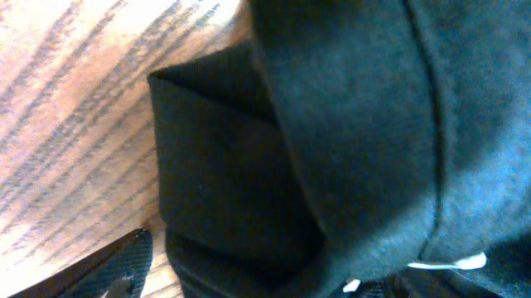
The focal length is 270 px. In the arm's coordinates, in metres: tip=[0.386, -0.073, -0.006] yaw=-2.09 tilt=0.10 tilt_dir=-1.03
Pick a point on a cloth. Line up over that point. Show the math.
Cloth: pixel (343, 128)
Going straight down, the gripper lands at: (263, 244)
Gap right in the picture ≈ 0.020 m
Gap up in the picture ≈ 0.046 m
Picture right, in the arm's axes = (cos(yaw), sin(yaw)) = (cos(-2.09), sin(-2.09)) = (-0.496, -0.868)
Picture up, in the arm's axes = (-sin(yaw), cos(yaw)) = (0.868, -0.496)
Move = gap right × picture right + gap up × picture up = 0.020 × (-0.496, -0.868) + 0.046 × (0.868, -0.496) = (0.030, -0.040) m
New position = tip + move = (0.386, -0.073) + (0.030, -0.040) = (0.416, -0.113) m
Length of the move = √(0.030² + (-0.040)²) = 0.050 m
Lined up before moving (within 0.02 m)? 0.050 ≥ 0.02, so no
